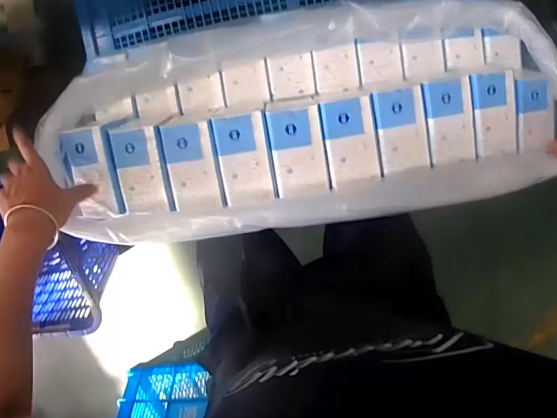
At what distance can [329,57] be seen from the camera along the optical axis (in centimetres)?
55.7

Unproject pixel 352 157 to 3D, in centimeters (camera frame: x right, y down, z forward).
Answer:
(9.0, -6.2, 51.7)

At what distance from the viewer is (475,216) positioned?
5.231 ft

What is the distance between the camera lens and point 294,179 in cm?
52.7

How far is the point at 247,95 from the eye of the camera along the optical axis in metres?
0.575

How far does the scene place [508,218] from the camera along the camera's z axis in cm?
157.2

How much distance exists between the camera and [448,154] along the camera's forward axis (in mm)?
518

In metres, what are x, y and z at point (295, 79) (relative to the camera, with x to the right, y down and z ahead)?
(0.022, -0.177, 0.567)

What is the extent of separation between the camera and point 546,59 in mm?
456

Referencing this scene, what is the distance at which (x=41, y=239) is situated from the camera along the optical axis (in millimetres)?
384

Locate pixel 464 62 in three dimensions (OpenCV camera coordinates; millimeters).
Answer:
(274, -209, 557)

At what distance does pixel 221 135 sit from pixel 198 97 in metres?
0.103

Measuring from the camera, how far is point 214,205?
532 millimetres

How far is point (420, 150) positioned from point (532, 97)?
178 mm
